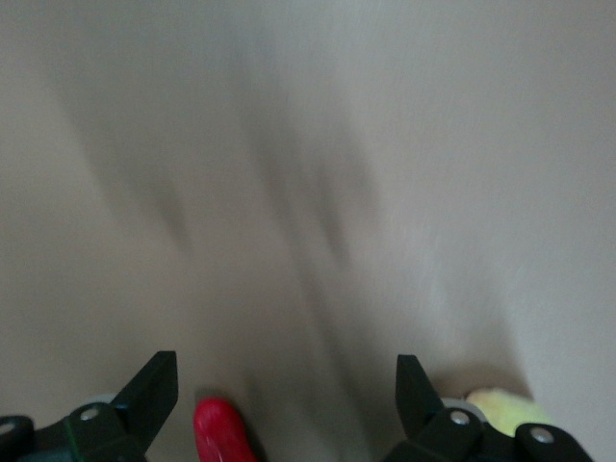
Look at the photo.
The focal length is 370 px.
<question>Say the depth of the spot at pixel (575, 281). A rough figure will do. Say it as you would aloud.</question>
<answer>two hundred fifteen millimetres</answer>
<question>Say the depth of the spot at pixel (146, 408). A rough figure will do. Say it as you would aloud.</question>
<answer>one hundred twenty-three millimetres</answer>
<question>Say the depth of the spot at pixel (418, 136). A rough figure will do. Say it as you would aloud.</question>
<answer>two hundred seven millimetres</answer>
